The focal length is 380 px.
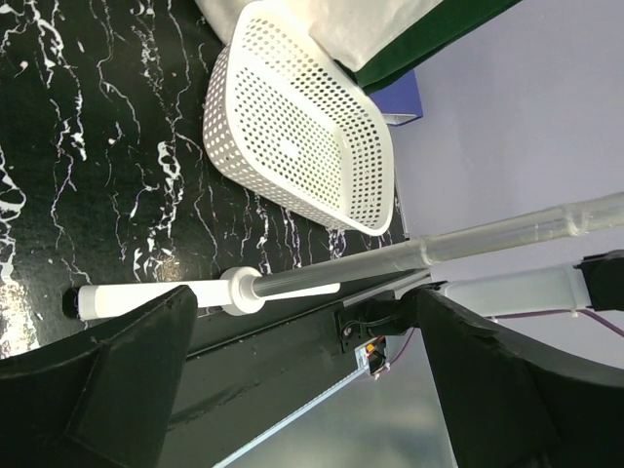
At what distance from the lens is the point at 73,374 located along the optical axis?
70 millimetres

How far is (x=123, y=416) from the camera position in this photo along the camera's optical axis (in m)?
0.090

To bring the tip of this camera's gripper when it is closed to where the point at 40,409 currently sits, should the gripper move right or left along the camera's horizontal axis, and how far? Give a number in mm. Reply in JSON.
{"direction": "left", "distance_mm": 43}

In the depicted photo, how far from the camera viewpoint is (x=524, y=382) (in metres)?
0.075

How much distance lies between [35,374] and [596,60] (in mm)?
943

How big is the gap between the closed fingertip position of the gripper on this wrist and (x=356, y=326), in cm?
52.1

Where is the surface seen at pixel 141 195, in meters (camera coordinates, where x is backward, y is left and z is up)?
(-0.400, 0.181, 0.044)

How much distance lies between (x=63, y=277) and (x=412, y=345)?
677 mm

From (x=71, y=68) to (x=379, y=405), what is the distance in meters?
0.666

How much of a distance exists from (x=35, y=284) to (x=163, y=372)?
0.910 feet

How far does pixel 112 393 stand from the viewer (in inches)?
3.32

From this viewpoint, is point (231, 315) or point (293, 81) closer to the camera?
point (231, 315)

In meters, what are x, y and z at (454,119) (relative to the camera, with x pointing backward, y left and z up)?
(-0.877, -0.328, 0.274)

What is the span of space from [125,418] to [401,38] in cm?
53.7

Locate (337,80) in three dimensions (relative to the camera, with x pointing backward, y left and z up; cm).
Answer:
(-59.5, -3.8, 24.7)

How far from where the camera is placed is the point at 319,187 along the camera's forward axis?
63.6 centimetres

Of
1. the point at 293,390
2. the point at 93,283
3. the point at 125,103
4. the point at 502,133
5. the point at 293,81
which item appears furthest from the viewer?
the point at 502,133

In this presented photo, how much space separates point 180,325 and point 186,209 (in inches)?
13.16

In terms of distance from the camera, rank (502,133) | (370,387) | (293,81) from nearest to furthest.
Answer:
(293,81), (370,387), (502,133)

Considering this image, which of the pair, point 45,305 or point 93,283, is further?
point 93,283

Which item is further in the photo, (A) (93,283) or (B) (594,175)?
(B) (594,175)

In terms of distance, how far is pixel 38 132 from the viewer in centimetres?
33.4

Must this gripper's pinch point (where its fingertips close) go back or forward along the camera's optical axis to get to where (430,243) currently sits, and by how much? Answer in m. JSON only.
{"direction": "forward", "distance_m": 0.158}

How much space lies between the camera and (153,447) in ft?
0.352

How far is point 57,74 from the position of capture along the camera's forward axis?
35.3cm

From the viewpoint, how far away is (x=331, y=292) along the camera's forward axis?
2.089 ft

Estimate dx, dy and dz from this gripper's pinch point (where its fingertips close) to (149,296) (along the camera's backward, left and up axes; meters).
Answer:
(-0.218, 0.157, -0.039)
